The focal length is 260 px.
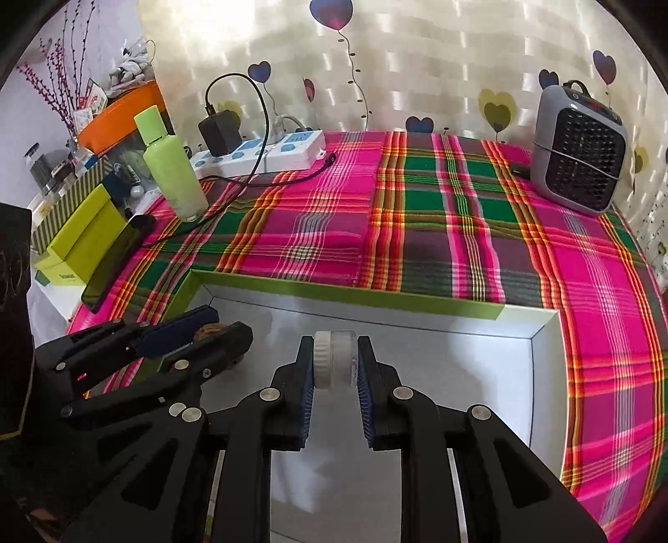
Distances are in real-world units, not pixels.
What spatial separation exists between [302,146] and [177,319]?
252 millimetres

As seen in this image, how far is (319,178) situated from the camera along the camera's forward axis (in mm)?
279

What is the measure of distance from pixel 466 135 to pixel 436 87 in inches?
3.79

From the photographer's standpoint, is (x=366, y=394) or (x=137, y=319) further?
(x=137, y=319)

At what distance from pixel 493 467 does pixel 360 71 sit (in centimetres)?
44.0

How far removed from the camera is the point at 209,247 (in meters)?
0.239

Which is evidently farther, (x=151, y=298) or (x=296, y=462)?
(x=151, y=298)

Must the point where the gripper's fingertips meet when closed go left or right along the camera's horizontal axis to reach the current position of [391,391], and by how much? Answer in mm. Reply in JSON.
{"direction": "right", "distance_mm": 19}

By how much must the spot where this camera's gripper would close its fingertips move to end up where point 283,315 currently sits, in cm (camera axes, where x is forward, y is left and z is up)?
(4.3, 3.5, 1.3)

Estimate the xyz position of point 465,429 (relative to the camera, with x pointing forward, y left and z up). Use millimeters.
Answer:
(62, -41, -46)

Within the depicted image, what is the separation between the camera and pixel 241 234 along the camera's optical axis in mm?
240

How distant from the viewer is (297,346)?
0.157 metres

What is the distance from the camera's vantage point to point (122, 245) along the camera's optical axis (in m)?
0.273

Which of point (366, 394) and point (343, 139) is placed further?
point (343, 139)

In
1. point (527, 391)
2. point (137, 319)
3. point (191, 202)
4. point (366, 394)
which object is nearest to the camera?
point (366, 394)

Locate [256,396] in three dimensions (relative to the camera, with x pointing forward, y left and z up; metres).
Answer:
(0.076, 0.025, -0.038)

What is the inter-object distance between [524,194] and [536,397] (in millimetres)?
217

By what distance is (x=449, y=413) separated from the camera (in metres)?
0.068

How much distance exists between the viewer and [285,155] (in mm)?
287

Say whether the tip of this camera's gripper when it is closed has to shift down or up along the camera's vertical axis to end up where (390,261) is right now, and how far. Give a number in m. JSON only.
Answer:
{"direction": "up", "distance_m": 0.051}

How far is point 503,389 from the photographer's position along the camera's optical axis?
0.114 m

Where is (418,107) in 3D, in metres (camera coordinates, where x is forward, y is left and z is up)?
(0.314, -0.132, 0.264)

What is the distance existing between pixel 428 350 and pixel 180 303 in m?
0.170

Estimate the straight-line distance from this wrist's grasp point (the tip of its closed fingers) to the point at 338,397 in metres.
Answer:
0.030

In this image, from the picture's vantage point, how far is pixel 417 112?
31.9 centimetres

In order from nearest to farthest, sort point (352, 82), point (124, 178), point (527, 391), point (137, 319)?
1. point (527, 391)
2. point (137, 319)
3. point (352, 82)
4. point (124, 178)

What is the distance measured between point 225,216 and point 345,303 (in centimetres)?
19.4
